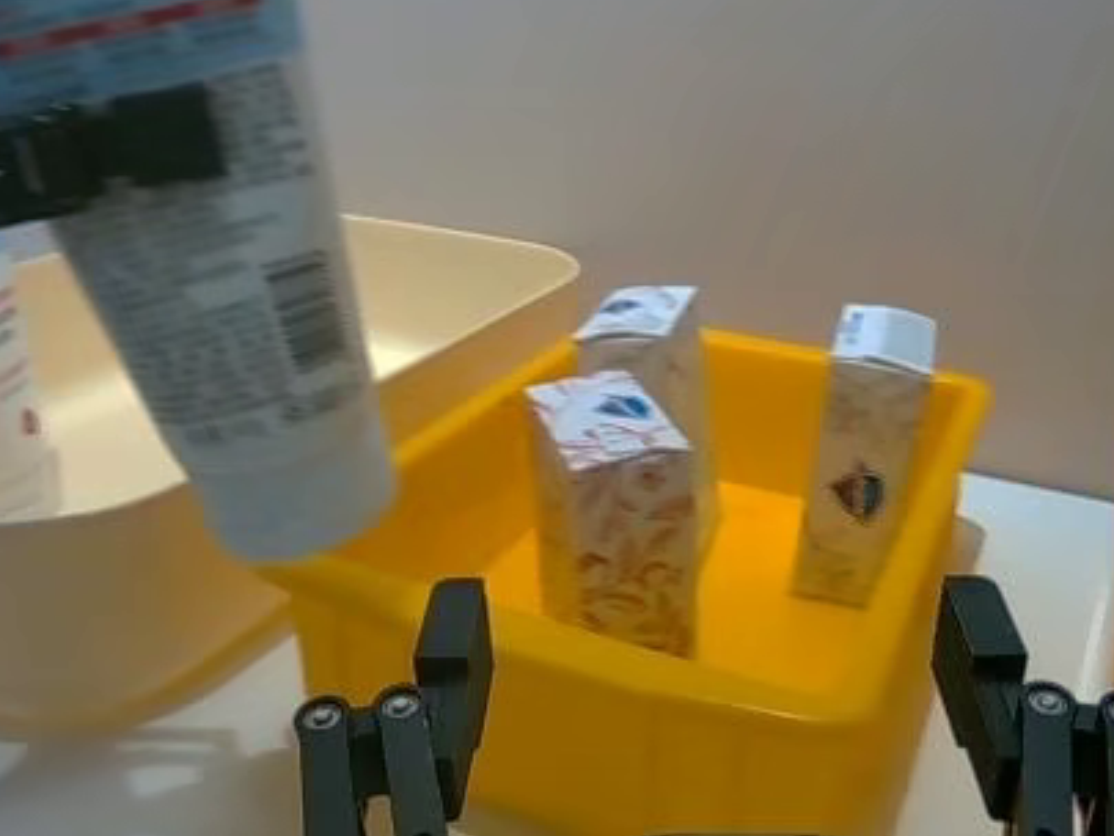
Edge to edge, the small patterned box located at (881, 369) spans 3.1 centimetres.
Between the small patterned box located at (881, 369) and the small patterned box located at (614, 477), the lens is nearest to the small patterned box located at (614, 477).
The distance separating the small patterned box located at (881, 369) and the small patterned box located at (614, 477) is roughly 11.8 centimetres.
